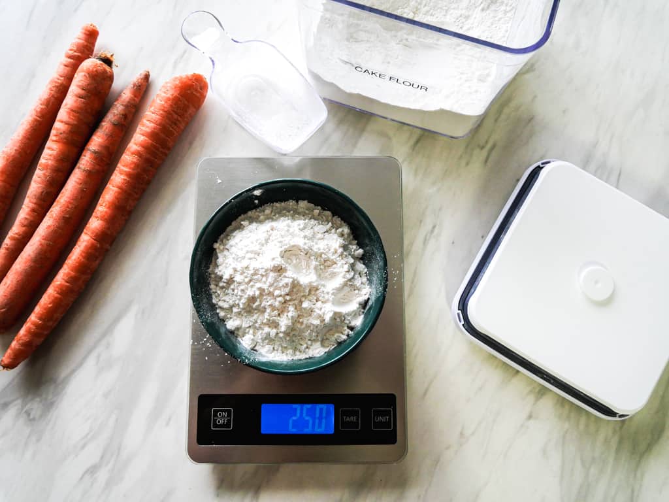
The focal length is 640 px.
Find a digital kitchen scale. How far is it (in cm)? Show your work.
Location: (321, 395)
Edge pixels: (291, 460), (329, 157)
Size in pixels = √((329 - 291)² + (460 - 157)²) = 305 px
Actual size ≈ 22.3 cm
Distance from the camera = focal length × actual size / size in pixels = 640 × 22.3 / 305 = 46.8 cm
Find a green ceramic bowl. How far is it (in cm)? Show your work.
Location: (281, 195)
Edge pixels: (195, 306), (376, 230)
Size in pixels = √((376 - 195)² + (306 - 230)²) = 196 px
Actual size ≈ 13.1 cm
Distance from the camera = focal length × actual size / size in pixels = 640 × 13.1 / 196 = 42.8 cm
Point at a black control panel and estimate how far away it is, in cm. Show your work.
Location: (296, 419)
Edge pixels: (197, 419), (396, 418)
Size in pixels = √((396 - 197)² + (419 - 418)²) = 199 px
Actual size ≈ 14.5 cm
Distance from the camera = focal length × actual size / size in pixels = 640 × 14.5 / 199 = 46.6 cm
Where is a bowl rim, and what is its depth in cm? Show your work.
Location: (261, 361)
Edge pixels: (262, 182), (315, 370)
Size in pixels = √((315 - 262)² + (370 - 182)²) = 195 px
Actual size ≈ 12.9 cm
Distance from the camera = focal length × actual size / size in pixels = 640 × 12.9 / 195 = 42.3 cm
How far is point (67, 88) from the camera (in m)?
0.512
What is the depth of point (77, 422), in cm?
48.7
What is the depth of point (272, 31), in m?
0.522
